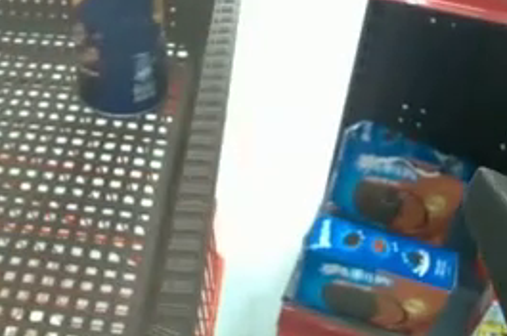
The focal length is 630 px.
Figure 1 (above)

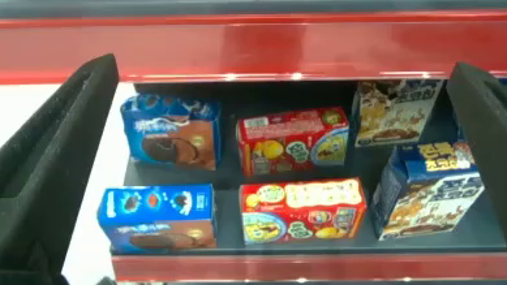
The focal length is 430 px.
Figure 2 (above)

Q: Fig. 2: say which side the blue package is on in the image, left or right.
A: left
